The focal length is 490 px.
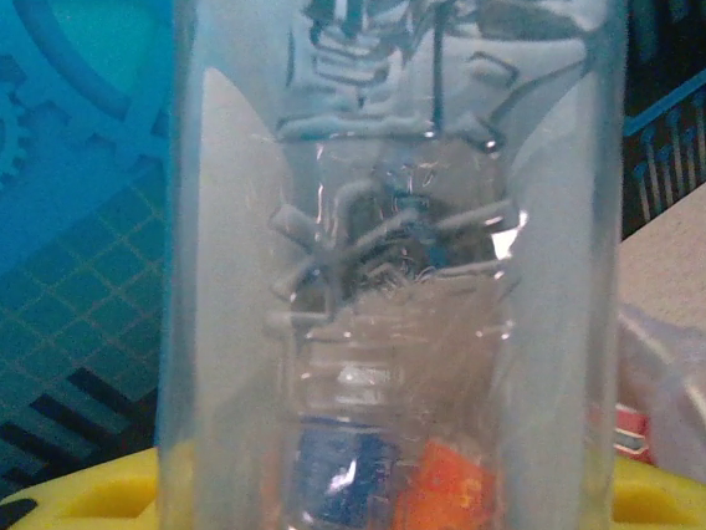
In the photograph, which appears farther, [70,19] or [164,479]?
[70,19]

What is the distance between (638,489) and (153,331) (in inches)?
18.13

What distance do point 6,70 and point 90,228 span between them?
0.123 metres

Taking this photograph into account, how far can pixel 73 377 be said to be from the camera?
459mm

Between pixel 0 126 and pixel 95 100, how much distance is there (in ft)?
0.214

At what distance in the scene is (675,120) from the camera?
54.8 centimetres

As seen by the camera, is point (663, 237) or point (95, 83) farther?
point (663, 237)

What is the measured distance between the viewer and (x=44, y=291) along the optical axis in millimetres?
414

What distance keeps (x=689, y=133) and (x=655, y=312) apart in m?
0.226

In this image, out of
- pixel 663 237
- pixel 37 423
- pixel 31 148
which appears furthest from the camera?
pixel 663 237

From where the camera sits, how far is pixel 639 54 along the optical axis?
19.32 inches

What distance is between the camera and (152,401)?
49.7 centimetres

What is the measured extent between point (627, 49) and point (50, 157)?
1.764 feet

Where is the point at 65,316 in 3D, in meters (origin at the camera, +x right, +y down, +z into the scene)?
(-0.252, 0.045, 0.429)

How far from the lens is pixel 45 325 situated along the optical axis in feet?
1.401

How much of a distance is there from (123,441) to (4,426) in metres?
0.106

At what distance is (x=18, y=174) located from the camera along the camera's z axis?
0.368 m

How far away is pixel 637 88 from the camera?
0.510m

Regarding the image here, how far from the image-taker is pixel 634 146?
1.796 feet

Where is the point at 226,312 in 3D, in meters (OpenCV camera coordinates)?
(-0.016, 0.006, 0.064)

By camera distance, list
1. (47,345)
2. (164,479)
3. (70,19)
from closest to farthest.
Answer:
(164,479)
(70,19)
(47,345)

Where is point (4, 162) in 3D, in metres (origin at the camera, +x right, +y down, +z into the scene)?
(-0.255, -0.075, 0.361)

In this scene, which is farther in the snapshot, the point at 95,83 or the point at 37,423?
the point at 37,423
